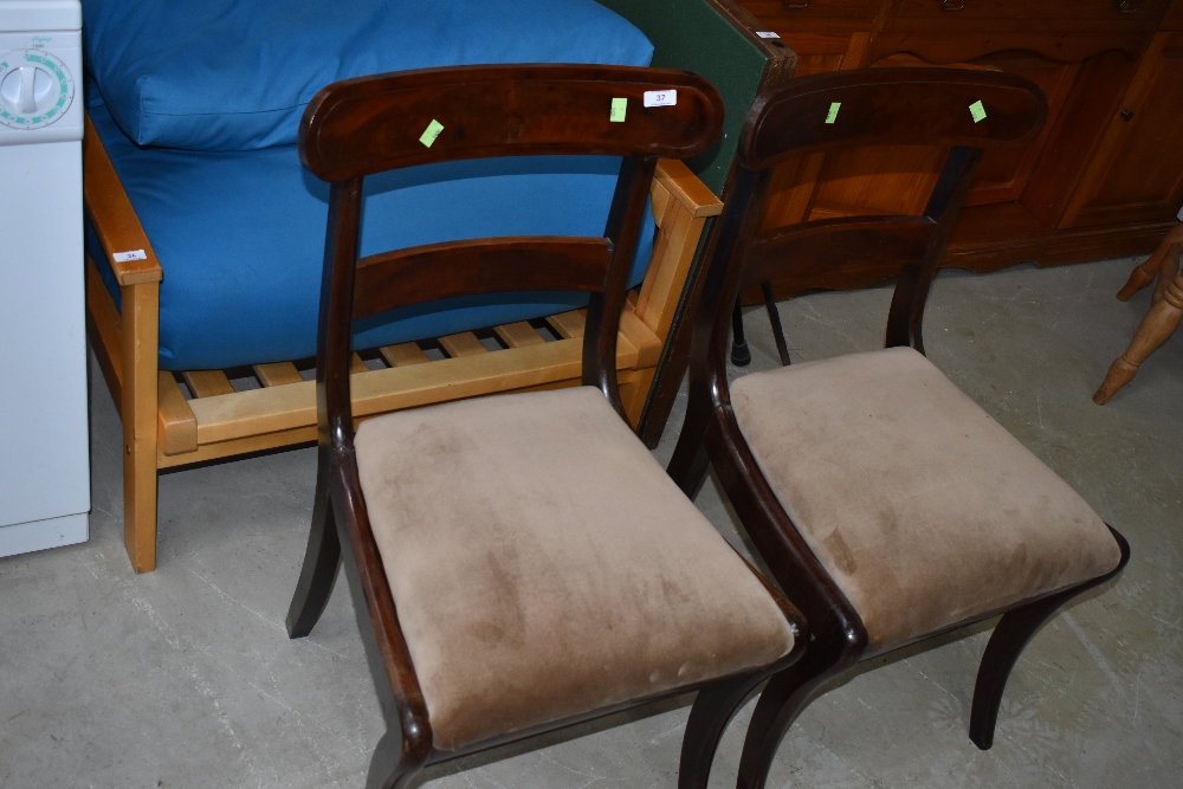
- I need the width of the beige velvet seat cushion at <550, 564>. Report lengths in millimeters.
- 472 millimeters
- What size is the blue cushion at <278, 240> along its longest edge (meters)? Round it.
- 0.69 meters
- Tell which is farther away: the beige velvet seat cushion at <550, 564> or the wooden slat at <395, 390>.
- the wooden slat
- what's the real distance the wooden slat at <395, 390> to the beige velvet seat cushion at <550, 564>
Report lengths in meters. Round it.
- 0.51 meters
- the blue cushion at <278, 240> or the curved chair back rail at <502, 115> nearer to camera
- the curved chair back rail
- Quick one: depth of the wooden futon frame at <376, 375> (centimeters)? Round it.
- 218 centimeters
